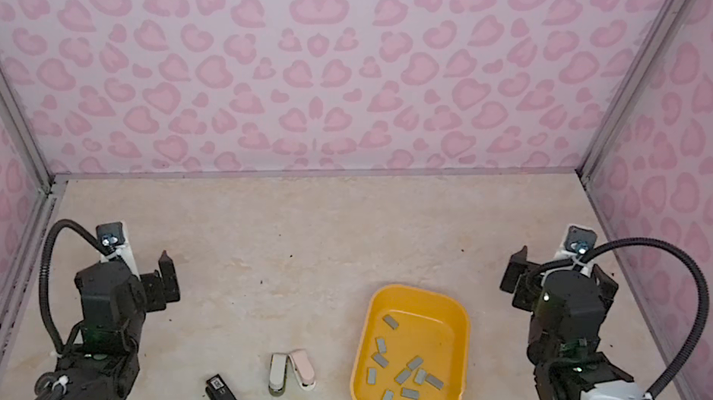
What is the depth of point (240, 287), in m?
1.055
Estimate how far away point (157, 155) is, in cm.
123.4
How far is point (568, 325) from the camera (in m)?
0.647
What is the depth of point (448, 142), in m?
1.218
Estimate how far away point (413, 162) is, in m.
1.258
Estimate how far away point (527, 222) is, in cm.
116.4
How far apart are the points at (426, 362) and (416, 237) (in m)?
0.274
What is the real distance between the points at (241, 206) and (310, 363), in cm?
39.5
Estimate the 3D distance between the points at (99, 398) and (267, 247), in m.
0.547
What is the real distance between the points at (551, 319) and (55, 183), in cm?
103.4
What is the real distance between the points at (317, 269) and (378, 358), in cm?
20.7
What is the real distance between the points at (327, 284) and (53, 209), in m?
0.606
